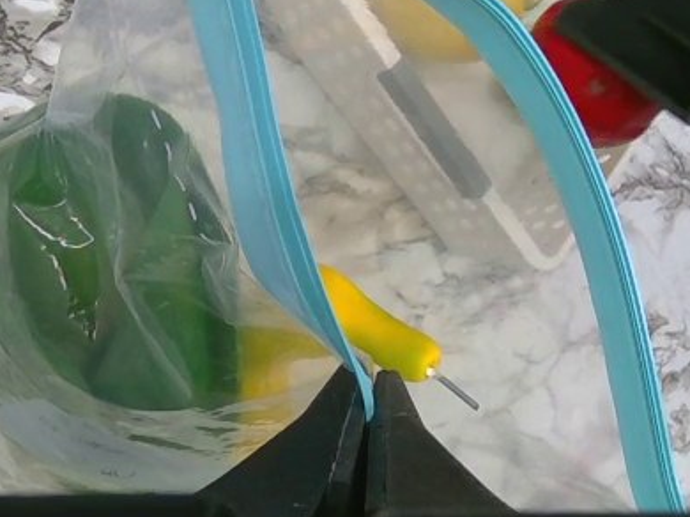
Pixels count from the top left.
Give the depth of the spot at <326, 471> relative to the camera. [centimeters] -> around 8.7 cm
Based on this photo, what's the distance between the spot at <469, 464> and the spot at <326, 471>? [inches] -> around 15.3 in
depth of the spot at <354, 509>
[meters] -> around 0.074 m
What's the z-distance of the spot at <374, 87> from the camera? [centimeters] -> around 35.5 cm
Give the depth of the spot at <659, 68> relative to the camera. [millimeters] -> around 281 mm
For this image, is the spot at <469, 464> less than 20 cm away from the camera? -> no
